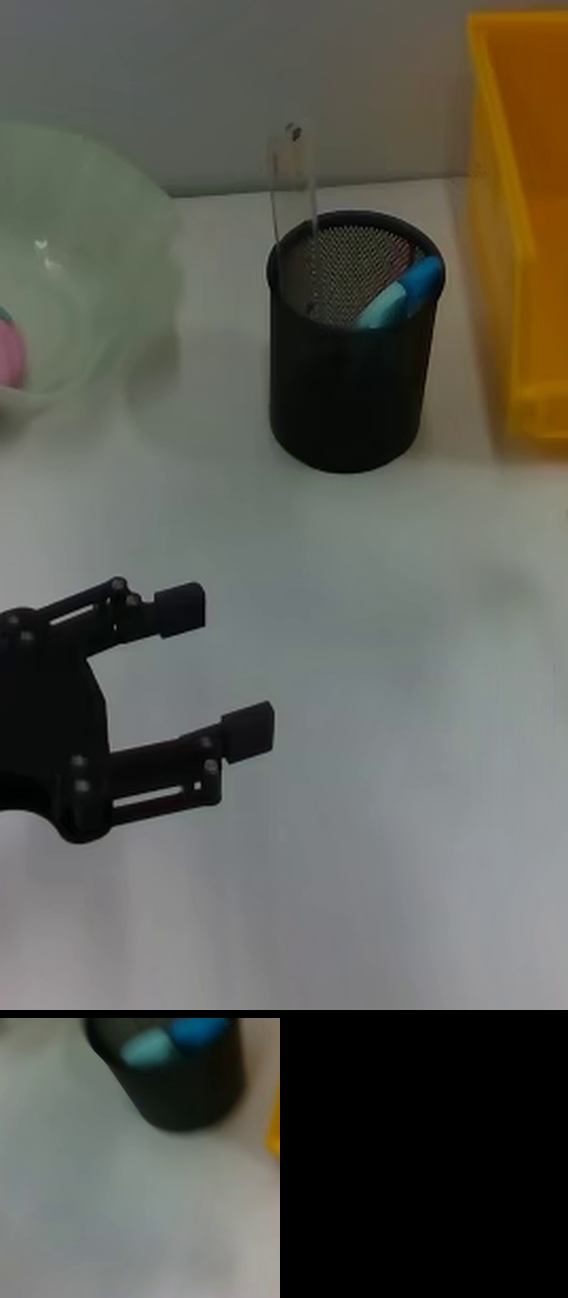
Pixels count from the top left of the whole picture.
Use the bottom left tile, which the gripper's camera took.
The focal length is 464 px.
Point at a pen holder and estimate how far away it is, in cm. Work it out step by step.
Pixel: (183, 1091)
Edge pixels: (87, 1037), (239, 1032)
Size in the image = sqrt((239 - 87)**2 + (1037 - 1032)**2) = 152 px
Physical size ~ 8.3 cm
Depth = focal length * physical size / size in the image = 464 * 8.3 / 152 = 25.3 cm
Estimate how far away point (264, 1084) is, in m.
0.314
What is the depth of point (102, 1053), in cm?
25.3
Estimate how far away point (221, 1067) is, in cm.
26.2
